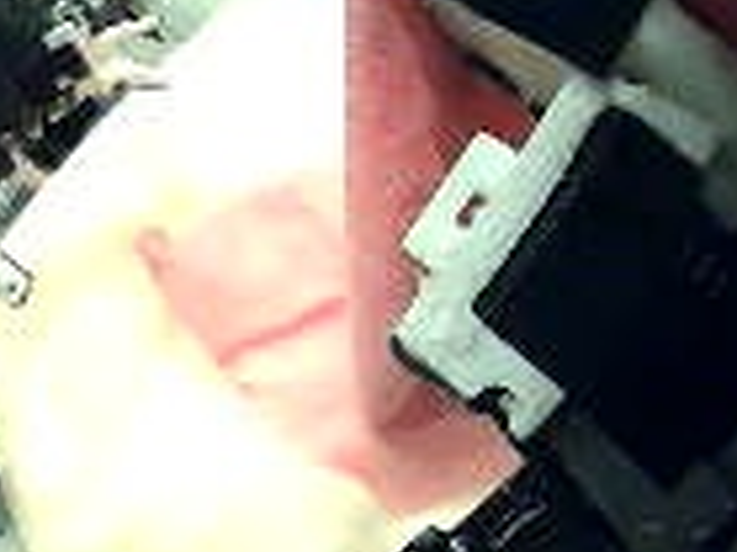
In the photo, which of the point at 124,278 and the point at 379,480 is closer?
the point at 379,480

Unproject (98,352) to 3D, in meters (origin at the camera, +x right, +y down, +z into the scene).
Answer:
(-0.278, 0.075, 0.348)

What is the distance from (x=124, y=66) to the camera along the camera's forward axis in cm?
19.4

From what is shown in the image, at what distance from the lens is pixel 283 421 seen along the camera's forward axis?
0.26 m

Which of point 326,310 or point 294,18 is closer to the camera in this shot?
point 326,310

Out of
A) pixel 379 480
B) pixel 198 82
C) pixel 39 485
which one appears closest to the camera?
pixel 379 480

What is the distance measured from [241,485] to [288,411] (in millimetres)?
90

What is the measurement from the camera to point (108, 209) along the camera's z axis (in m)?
0.42

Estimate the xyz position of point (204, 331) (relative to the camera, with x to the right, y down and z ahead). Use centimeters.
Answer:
(-12.0, 4.0, 27.6)

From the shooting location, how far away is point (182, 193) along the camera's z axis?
401 millimetres

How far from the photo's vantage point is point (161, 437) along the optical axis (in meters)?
0.31

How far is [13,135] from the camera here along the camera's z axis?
157mm

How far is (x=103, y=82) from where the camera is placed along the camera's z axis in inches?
7.38

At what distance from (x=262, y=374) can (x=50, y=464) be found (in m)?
0.29

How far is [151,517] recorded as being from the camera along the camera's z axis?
27.9 cm

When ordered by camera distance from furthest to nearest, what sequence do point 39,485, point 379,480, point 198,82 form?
point 198,82 > point 39,485 > point 379,480

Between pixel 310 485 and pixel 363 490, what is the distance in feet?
0.14

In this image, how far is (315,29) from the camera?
1.526 ft

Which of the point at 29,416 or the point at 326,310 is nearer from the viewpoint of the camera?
the point at 326,310

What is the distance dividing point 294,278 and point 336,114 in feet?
0.69

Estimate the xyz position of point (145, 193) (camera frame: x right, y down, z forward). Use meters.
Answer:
(-0.250, -0.101, 0.413)

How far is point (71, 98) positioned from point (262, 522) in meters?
0.33

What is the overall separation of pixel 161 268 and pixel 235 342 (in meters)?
0.08
